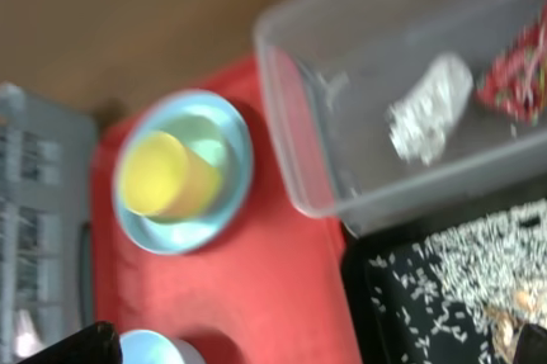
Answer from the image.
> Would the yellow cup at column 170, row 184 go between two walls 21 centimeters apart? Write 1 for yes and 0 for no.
1
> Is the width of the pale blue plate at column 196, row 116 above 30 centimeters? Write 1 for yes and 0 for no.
0
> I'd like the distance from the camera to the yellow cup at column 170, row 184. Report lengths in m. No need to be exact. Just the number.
0.36
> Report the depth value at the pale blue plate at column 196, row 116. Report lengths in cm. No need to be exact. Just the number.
47
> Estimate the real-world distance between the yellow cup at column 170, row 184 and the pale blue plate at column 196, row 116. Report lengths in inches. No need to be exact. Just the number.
5
